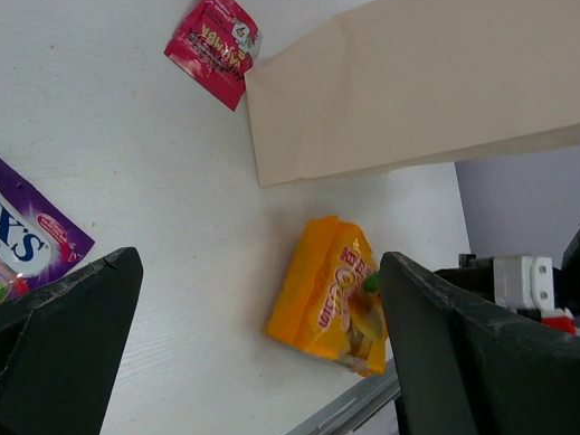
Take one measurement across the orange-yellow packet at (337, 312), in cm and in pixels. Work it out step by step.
Actual size ≈ 12.9 cm
Opposite edges: (321, 357), (365, 239)
Size in the image = sqrt((365 - 321)^2 + (357 - 239)^2) = 126 px
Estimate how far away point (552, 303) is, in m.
0.336
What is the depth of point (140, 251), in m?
0.361
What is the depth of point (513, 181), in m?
0.790
